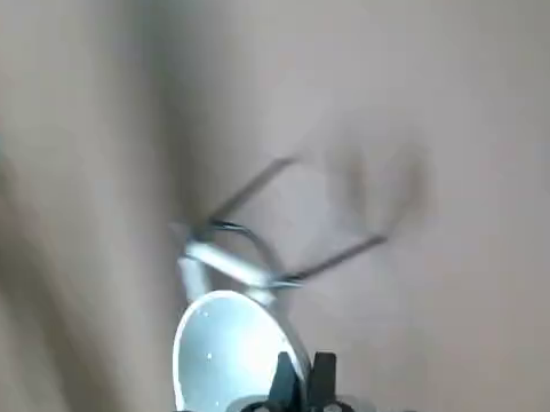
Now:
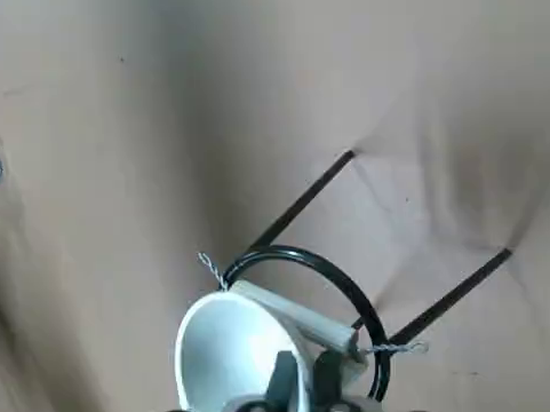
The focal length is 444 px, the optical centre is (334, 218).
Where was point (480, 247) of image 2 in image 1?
[366, 233]
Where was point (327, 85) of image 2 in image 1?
[270, 108]
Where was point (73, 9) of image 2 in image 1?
[75, 20]
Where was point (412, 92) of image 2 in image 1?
[326, 121]
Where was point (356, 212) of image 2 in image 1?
[285, 201]
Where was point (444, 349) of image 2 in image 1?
[341, 302]
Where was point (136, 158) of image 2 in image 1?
[120, 144]
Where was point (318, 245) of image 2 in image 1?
[258, 223]
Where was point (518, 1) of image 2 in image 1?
[394, 72]
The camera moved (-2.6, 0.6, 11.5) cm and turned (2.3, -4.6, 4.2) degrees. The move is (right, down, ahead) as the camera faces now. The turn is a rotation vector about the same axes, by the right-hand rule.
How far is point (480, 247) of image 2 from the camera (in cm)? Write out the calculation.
Same point in image 1: (366, 233)
Lens distortion: small
Without the rotation = (366, 233) rotated by (-2.3, 4.6, -4.2) degrees = (404, 247)
Disparity in x = 404 − 480 = -76 px
Pixels from centre = 404 − 334 = 70 px
Depth = (focal length × move right − pixels from centre × move ahead) / disparity = (444 × (-2.6) − 70 × 11.5) / (-76) = (-1154.4 − 805) / (-76) = -1959.4 / (-76) = 25.8 cm
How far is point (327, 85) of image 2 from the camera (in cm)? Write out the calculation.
Same point in image 1: (270, 108)
Lens distortion: small
Without the rotation = (270, 108) rotated by (-2.3, 4.6, -4.2) degrees = (299, 131)
Disparity in y = 131 − 85 = 46 px
Pixels from centre = 131 − 218 = -87 px
Depth = (focal length × move down − pixels from centre × move ahead) / disparity = (444 × 0.6 − (-87) × 11.5) / 46 = (266.4 − (-1000.5)) / 46 = 1266.9 / 46 = 27.5 cm
